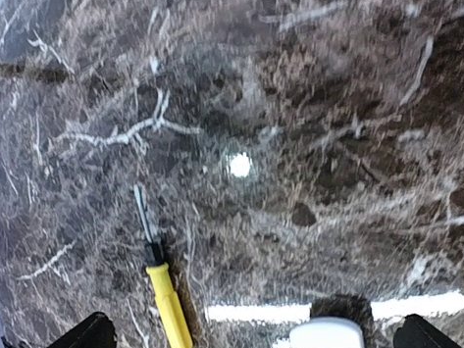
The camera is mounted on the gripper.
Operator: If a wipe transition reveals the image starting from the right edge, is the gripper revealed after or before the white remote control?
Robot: after
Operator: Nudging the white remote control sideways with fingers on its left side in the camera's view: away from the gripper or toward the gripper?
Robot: away from the gripper
